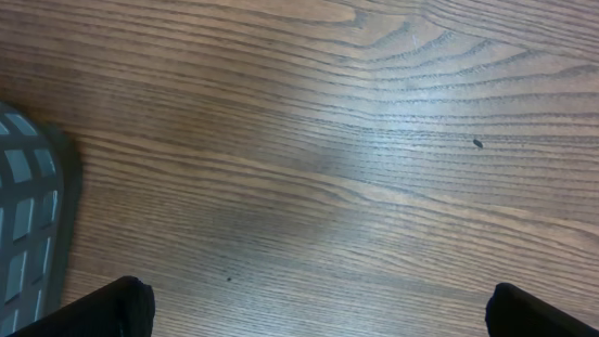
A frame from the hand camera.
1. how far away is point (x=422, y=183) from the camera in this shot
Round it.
about 27 cm
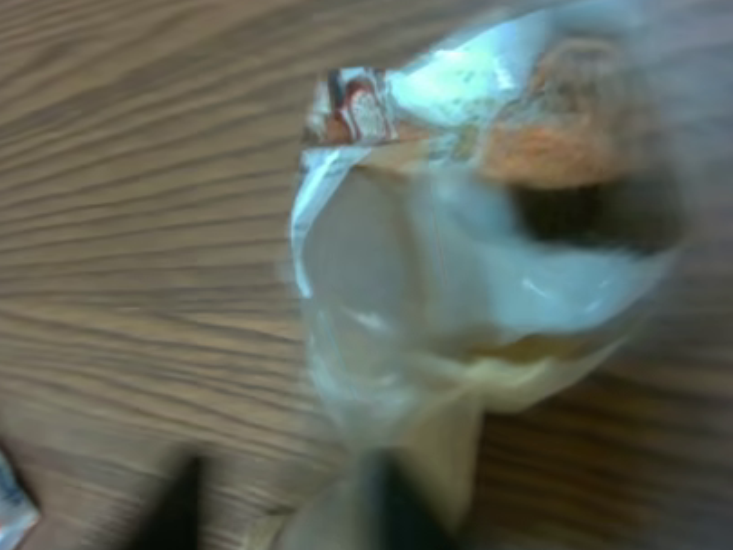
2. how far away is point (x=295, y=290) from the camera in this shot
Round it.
about 21 cm
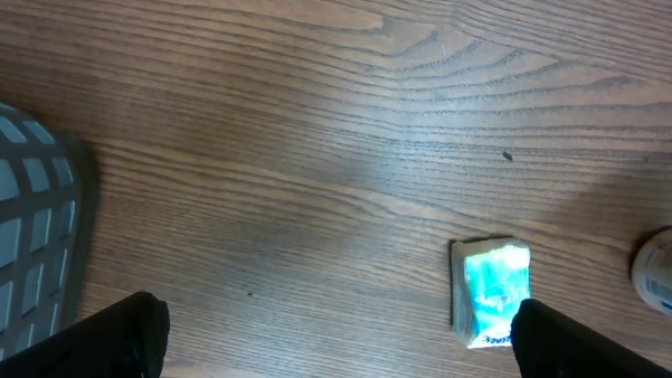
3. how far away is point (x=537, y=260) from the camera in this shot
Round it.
about 28 cm
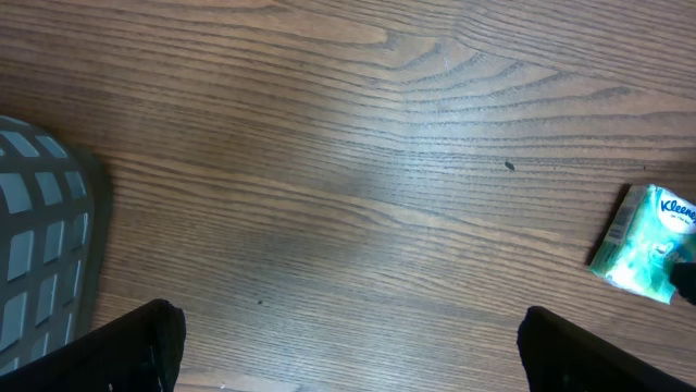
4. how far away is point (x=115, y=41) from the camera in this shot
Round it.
about 25 cm
